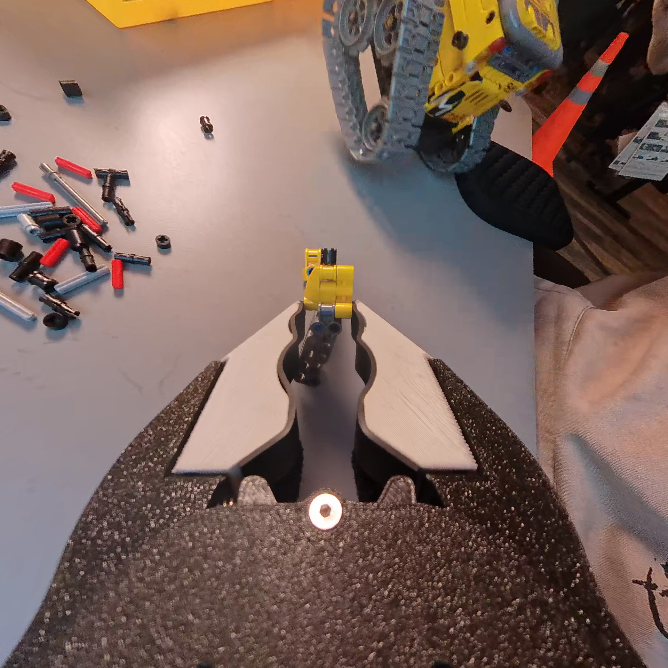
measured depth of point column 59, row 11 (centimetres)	19.2
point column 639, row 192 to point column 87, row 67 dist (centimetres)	429.3
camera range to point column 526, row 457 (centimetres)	6.6
